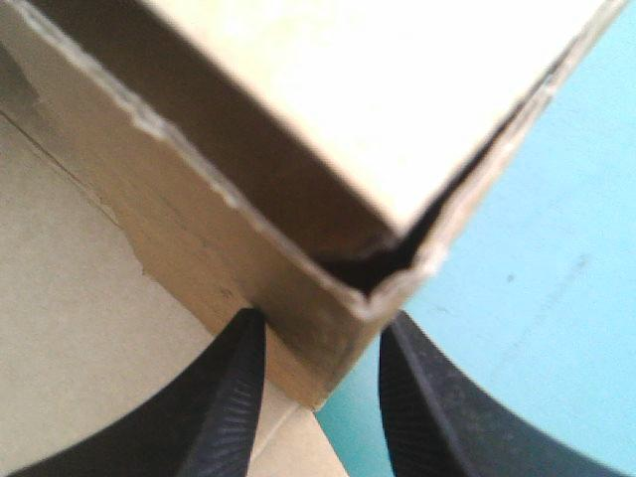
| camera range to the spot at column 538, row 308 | 24 centimetres |
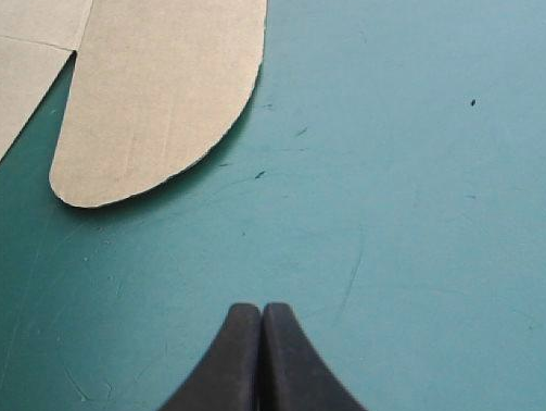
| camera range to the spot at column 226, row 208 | 25 centimetres |
